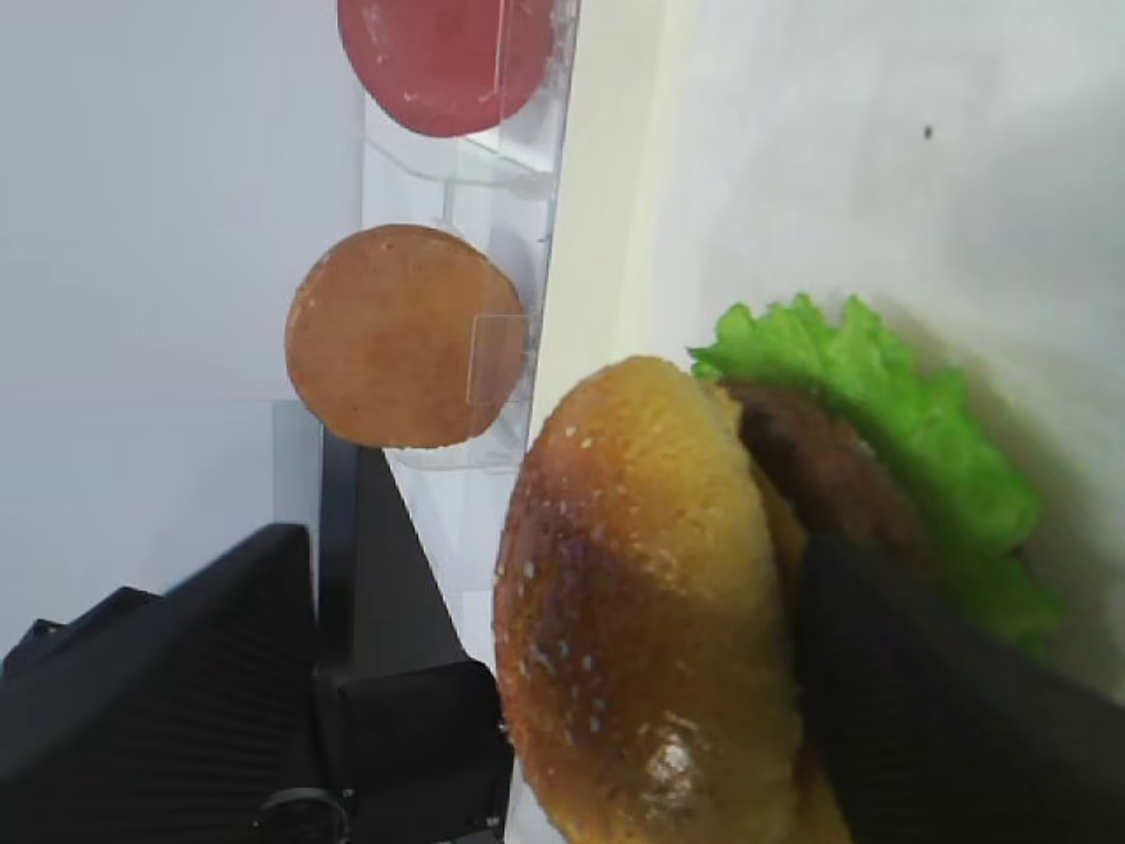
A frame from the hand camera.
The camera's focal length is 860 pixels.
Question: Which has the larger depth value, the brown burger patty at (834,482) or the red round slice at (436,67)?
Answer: the red round slice

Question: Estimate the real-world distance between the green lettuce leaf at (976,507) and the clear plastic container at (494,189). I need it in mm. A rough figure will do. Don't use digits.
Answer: three hundred fourteen millimetres

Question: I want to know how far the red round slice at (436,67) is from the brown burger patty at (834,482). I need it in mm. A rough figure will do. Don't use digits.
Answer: two hundred thirty-eight millimetres

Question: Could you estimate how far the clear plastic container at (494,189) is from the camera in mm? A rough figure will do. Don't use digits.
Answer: four hundred six millimetres

